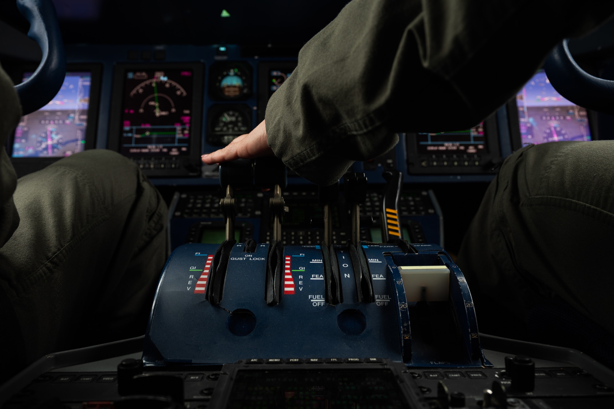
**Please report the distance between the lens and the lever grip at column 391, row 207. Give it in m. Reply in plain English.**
The camera sees the lever grip at column 391, row 207 at a depth of 0.521 metres.

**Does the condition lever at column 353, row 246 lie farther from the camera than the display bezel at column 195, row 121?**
No.

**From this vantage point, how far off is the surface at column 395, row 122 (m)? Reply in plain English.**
The range from the camera to the surface at column 395, row 122 is 0.270 metres.

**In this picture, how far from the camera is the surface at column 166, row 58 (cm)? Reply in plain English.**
Seen from the camera, the surface at column 166, row 58 lies at a depth of 80.4 centimetres.

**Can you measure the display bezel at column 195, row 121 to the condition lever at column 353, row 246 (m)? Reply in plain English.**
The distance from the display bezel at column 195, row 121 to the condition lever at column 353, row 246 is 0.490 metres.

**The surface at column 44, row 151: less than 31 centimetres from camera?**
No.

